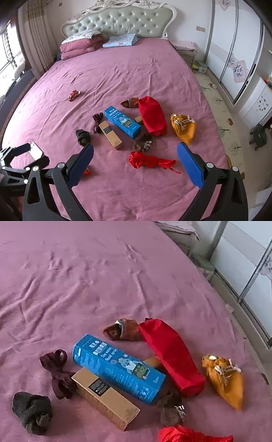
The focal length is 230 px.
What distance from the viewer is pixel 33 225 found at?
962 millimetres

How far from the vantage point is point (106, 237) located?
0.972 metres

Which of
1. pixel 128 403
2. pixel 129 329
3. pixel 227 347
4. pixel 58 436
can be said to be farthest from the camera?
pixel 227 347

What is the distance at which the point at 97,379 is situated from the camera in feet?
1.239

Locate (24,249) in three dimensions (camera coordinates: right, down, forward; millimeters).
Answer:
(-384, -326, 743)

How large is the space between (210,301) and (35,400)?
68.3 centimetres

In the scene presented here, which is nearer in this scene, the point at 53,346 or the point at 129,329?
the point at 53,346

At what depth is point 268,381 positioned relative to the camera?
1.481m

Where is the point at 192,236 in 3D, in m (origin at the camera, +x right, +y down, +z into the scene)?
(0.505, -0.818, 1.790)

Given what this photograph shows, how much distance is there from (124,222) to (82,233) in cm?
37.3

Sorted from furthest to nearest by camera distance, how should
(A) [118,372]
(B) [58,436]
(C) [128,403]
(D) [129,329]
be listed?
(D) [129,329] → (A) [118,372] → (C) [128,403] → (B) [58,436]

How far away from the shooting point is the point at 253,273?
1.743m

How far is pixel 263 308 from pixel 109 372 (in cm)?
169.5

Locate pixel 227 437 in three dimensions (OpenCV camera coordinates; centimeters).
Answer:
(18.1, 18.1, 37.1)

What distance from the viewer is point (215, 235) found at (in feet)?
7.041

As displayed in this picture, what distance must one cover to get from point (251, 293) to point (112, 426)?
1.849 metres

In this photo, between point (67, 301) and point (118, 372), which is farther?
point (67, 301)

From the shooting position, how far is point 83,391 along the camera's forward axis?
1.194 feet

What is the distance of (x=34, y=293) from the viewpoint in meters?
0.562

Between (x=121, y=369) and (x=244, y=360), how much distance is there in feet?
1.374

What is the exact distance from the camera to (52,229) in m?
0.949

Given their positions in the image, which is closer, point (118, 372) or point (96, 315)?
point (118, 372)

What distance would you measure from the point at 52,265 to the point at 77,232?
0.366m
